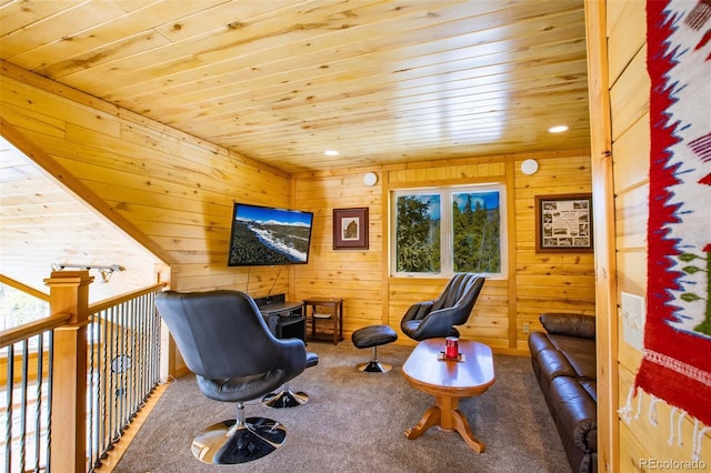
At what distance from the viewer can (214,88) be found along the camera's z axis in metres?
2.45

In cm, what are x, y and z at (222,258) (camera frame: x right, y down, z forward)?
(-142, 23, 380)

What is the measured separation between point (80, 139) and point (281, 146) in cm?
176

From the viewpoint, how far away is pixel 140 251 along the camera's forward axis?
3148 millimetres

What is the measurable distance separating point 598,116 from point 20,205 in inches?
153

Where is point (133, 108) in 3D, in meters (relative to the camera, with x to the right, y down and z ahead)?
(-1.76, -1.02, 2.81)

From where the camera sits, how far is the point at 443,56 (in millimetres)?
2045

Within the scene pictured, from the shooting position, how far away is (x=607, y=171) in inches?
37.5

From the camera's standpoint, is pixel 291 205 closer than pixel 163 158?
No

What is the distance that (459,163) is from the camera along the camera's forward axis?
4.31 m

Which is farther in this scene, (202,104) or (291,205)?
(291,205)

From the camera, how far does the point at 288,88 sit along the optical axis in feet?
8.05

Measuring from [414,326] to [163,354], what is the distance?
238 centimetres

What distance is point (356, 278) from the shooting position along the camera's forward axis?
4.75m

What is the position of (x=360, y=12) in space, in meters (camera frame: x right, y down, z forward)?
(0.02, -1.06, 1.68)

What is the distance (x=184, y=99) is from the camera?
2621mm

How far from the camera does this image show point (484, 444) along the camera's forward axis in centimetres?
220

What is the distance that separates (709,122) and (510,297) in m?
3.82

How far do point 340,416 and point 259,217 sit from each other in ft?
7.09

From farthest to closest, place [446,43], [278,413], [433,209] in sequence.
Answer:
[433,209], [278,413], [446,43]

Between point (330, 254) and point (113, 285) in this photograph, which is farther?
point (330, 254)

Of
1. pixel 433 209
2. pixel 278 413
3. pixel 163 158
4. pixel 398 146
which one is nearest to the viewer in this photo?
pixel 278 413

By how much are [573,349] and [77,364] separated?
3170 mm
